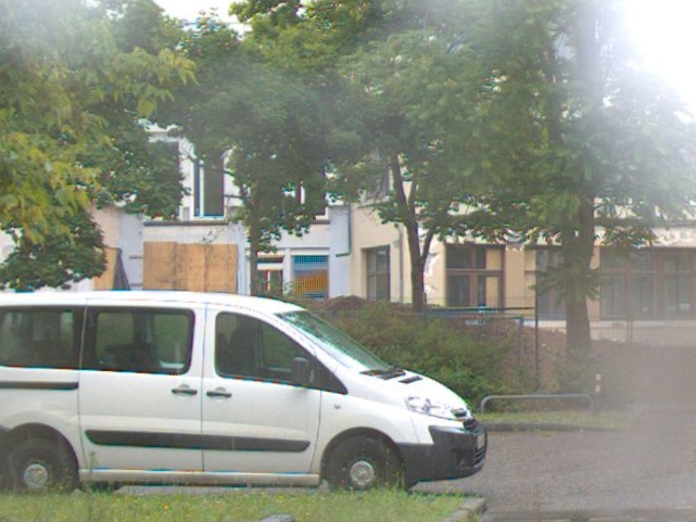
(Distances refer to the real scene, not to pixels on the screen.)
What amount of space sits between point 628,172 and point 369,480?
1657 centimetres

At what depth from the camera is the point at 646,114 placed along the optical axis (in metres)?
34.0

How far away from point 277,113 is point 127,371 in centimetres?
1545

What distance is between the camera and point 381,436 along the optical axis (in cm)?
1612

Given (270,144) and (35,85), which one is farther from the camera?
(270,144)

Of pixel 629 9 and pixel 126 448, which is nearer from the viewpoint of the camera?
pixel 126 448

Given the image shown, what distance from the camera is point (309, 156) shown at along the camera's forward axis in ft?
111

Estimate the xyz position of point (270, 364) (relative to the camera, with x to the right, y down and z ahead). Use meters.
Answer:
(-0.69, 0.89, 16.22)

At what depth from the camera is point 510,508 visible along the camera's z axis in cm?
1576

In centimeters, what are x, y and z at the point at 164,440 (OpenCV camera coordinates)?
(-164, 155, 1631)

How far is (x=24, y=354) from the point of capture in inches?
658

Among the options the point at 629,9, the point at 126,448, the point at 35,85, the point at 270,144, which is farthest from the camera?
the point at 270,144

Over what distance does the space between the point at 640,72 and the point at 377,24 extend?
10770 mm

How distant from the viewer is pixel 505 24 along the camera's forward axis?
103 ft

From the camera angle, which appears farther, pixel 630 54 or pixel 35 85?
pixel 630 54

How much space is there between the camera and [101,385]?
16.5 m

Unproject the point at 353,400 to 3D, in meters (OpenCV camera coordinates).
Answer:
(0.05, 1.20, 15.95)

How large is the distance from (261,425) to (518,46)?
15978 millimetres

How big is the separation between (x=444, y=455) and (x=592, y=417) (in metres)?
12.4

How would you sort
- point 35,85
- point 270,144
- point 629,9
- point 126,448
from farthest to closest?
point 270,144, point 629,9, point 126,448, point 35,85

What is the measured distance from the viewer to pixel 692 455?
813 inches

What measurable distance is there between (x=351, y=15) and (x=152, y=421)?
25634mm

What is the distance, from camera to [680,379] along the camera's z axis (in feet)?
165
